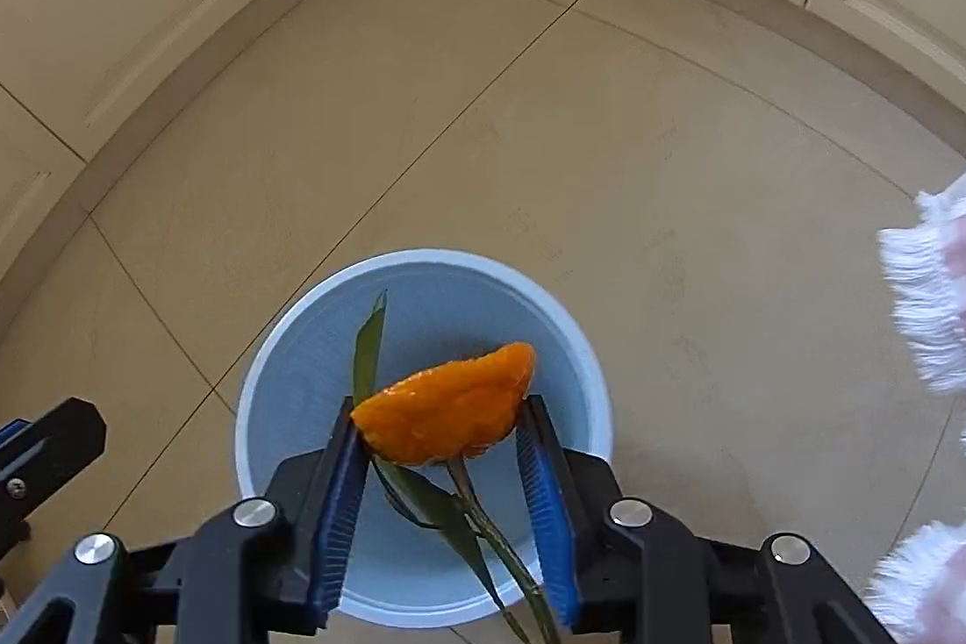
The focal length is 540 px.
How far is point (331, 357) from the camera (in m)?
0.411
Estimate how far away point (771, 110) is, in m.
0.645
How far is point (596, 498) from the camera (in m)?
0.084
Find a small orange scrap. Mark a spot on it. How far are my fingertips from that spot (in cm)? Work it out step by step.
Where the fingertips would meet: pixel (448, 426), depth ≈ 12.9 cm
Small orange scrap: pixel (447, 411), depth ≈ 10.0 cm
Ahead = object depth − fingertip depth = 10.0 − 12.9 = -2.9 cm
Right of the fingertips ≈ 0.0 cm
Down from the fingertips ≈ -1.1 cm
Distance = √(ahead² + right² + down²) = √((-2.9)² + 0.0² + (-1.1)²) = 3.1 cm
